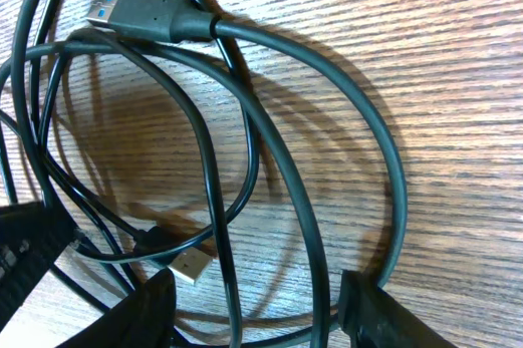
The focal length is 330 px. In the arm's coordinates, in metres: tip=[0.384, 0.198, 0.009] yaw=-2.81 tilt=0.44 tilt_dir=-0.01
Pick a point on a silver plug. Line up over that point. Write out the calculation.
Silver plug: at (191, 263)
Where the gripper would land: (285, 253)
Offset right in the picture ≈ -0.036 m
Offset up in the picture ≈ -0.009 m
Picture right, in the arm's axes = (cos(yaw), sin(yaw)) = (cos(-2.81), sin(-2.81)) = (-0.946, -0.326)
Picture up, in the arm's axes = (-sin(yaw), cos(yaw)) = (0.326, -0.946)
Move = offset right · picture right + offset up · picture up = -0.036 · (-0.946, -0.326) + (-0.009) · (0.326, -0.946) = (0.031, 0.020) m
New position = tip + move = (0.384, 0.198) + (0.031, 0.020) = (0.415, 0.218) m
Length of the move = √(0.031² + 0.020²) = 0.037 m
Lined up before moving (within 0.02 m)? 0.037 ≥ 0.02, so no
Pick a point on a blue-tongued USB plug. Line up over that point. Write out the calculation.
Blue-tongued USB plug: at (136, 12)
Where the gripper would land: (285, 253)
Offset right in the picture ≈ -0.046 m
Offset up in the picture ≈ 0.078 m
Picture right, in the arm's axes = (cos(yaw), sin(yaw)) = (cos(-2.81), sin(-2.81)) = (-0.946, -0.326)
Picture up, in the arm's axes = (-sin(yaw), cos(yaw)) = (0.326, -0.946)
Move = offset right · picture right + offset up · picture up = -0.046 · (-0.946, -0.326) + 0.078 · (0.326, -0.946) = (0.069, -0.059) m
New position = tip + move = (0.384, 0.198) + (0.069, -0.059) = (0.453, 0.139) m
Length of the move = √(0.069² + (-0.059)²) = 0.091 m
Lined up before moving (within 0.02 m)? 0.091 ≥ 0.02, so no
